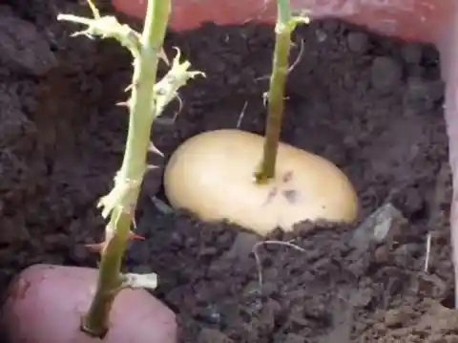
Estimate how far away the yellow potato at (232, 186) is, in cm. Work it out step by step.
Edge pixels: (167, 162), (357, 210)
Actual size ≈ 8.1 cm
Apparent size = sqrt((357 - 167)^2 + (210 - 162)^2) = 196 px
Focal length ≈ 800 px
Distance = focal length * actual size / apparent size = 800 * 8.1 / 196 = 33.1 cm
